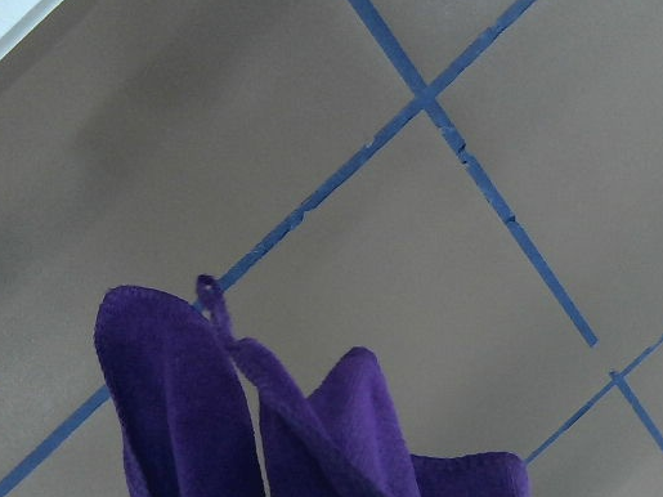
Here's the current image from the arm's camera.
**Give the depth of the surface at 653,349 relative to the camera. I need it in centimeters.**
60.1

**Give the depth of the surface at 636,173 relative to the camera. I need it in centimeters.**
47.4

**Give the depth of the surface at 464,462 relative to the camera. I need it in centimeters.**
21.1

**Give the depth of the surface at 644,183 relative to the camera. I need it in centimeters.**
48.4

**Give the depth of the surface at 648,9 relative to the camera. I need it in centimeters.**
40.3

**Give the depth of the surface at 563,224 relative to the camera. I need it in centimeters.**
47.0

